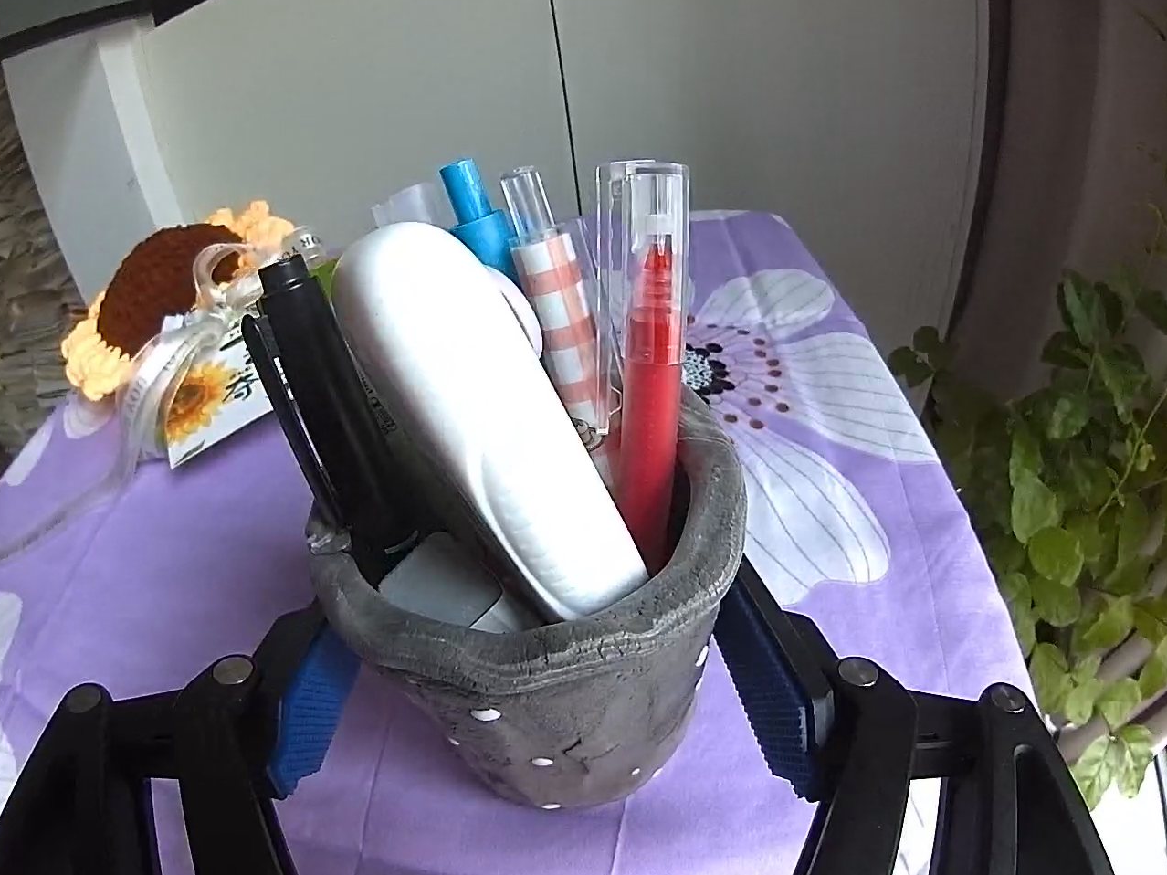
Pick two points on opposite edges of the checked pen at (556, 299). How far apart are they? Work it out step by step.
True span ≈ 4.5 cm
Opposite edges: (518, 170), (598, 436)
Span in the image = sqrt((598 - 518)^2 + (436 - 170)^2) = 278 px
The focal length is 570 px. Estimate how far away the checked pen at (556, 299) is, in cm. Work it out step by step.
Distance = focal length * true span / span in the image = 570 * 4.5 / 278 = 9.2 cm
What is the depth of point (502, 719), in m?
0.071
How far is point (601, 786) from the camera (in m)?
0.106
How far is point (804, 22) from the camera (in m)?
0.455
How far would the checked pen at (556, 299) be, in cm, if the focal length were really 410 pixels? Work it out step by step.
Distance = focal length * true span / span in the image = 410 * 4.5 / 278 = 6.6 cm
